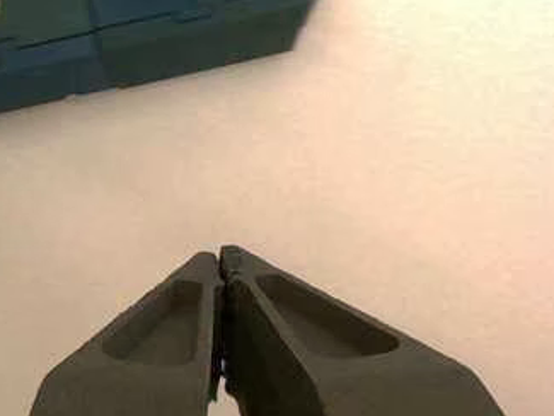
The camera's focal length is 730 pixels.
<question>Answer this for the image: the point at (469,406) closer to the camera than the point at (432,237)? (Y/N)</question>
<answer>Y</answer>
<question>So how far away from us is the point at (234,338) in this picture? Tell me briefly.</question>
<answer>Around 12.9 centimeters.</answer>
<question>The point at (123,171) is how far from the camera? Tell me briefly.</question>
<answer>Around 40.0 centimeters.</answer>
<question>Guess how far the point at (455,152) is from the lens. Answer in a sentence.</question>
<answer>The depth is 41.8 centimeters.</answer>
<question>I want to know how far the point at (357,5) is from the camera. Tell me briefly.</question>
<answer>41.8 centimeters.</answer>
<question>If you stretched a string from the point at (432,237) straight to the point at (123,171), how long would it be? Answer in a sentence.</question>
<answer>It comes to 17.4 centimeters.</answer>
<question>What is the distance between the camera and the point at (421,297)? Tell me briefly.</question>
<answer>Somewhere near 41.1 centimeters.</answer>
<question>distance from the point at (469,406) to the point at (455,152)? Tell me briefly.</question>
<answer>Straight line: 34.9 centimeters.</answer>
